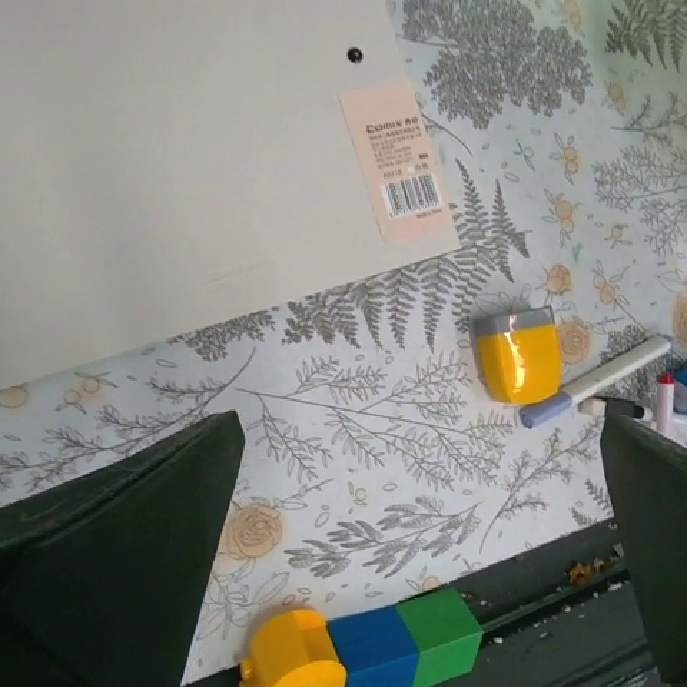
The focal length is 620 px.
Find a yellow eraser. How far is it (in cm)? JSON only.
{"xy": [520, 361], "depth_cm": 34.1}
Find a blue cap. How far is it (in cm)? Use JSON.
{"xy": [540, 411], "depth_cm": 36.2}
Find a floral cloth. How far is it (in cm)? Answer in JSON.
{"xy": [663, 158], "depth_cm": 42.0}
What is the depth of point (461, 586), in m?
0.35
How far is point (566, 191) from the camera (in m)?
0.39
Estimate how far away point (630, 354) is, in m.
0.39
